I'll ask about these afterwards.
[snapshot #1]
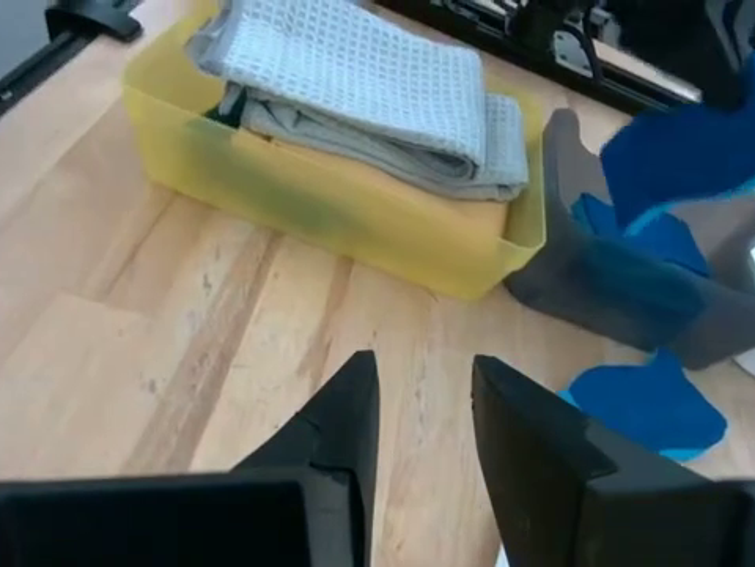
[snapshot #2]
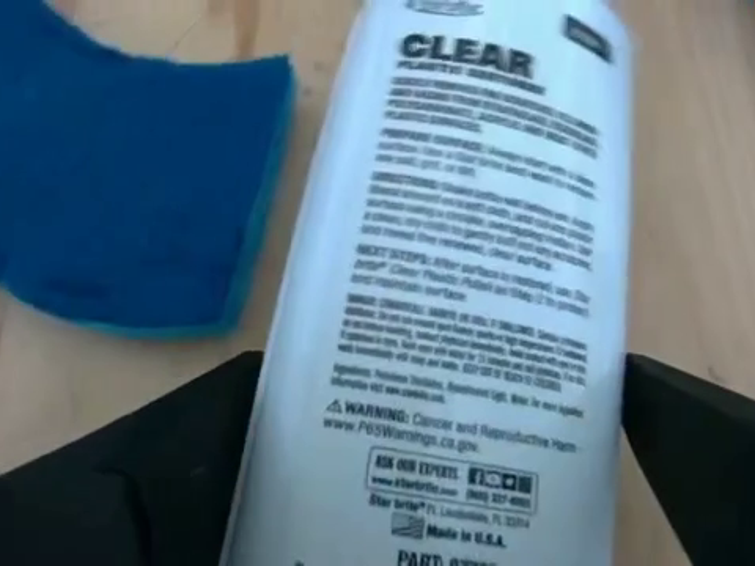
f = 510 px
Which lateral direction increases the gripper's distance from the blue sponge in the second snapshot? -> right
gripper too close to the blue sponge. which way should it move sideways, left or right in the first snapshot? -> left
